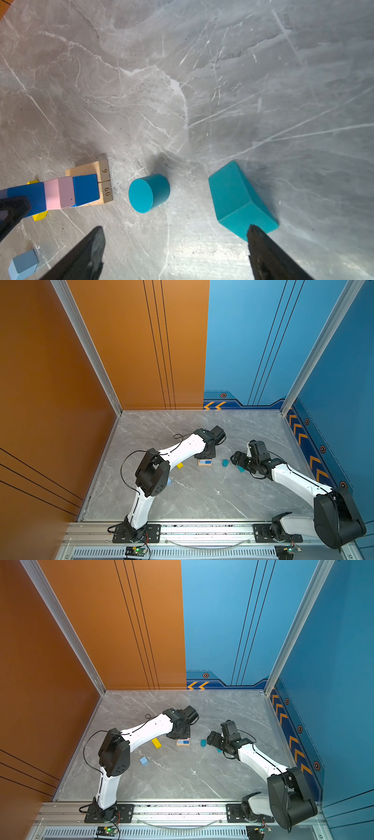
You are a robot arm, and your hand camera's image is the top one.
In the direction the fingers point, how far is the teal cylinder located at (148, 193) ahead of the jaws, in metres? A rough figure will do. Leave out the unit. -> 0.05
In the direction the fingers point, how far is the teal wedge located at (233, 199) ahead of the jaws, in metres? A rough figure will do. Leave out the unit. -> 0.03
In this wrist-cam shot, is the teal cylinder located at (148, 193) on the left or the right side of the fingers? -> left
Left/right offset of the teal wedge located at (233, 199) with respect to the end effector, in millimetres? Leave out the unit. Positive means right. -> 44
